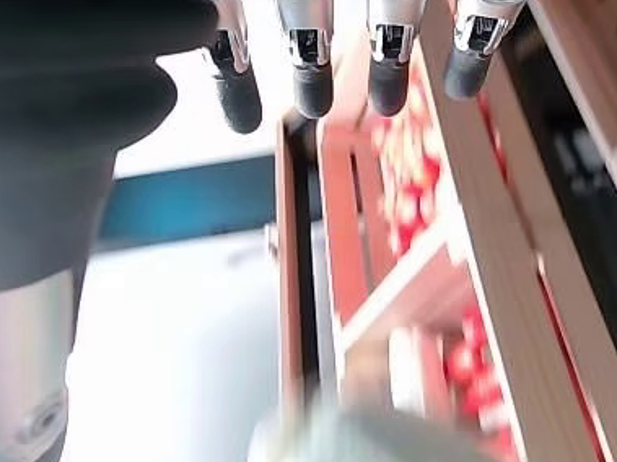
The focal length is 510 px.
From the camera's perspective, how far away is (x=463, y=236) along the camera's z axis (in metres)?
0.495

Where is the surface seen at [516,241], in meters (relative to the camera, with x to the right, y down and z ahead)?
(0.210, 0.011, 0.504)

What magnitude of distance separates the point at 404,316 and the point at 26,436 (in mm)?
642

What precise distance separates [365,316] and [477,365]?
0.555ft

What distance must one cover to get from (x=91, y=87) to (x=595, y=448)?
0.472m

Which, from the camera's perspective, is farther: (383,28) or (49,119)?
(383,28)

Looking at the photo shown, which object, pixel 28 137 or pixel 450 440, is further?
pixel 450 440

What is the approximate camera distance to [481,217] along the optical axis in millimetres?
507

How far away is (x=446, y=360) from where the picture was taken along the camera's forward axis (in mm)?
713

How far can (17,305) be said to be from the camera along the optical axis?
73 mm

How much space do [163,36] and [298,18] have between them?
91mm

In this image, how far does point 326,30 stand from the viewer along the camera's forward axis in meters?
0.158

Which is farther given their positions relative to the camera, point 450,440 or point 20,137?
point 450,440

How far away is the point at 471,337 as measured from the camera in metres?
0.691

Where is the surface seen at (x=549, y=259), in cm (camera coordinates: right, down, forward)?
(24.6, 2.9, 50.6)

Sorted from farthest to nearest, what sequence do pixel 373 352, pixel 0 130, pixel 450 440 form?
pixel 373 352, pixel 450 440, pixel 0 130

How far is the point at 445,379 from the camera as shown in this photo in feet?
2.295

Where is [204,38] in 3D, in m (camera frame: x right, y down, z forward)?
(-0.014, -0.025, 0.071)

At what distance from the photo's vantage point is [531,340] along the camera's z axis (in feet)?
1.452

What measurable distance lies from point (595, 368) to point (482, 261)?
13.9 cm

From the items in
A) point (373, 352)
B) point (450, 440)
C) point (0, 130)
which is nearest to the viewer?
point (0, 130)

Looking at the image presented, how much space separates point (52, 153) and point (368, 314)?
67.9 centimetres

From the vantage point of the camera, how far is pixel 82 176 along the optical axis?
2.72 inches
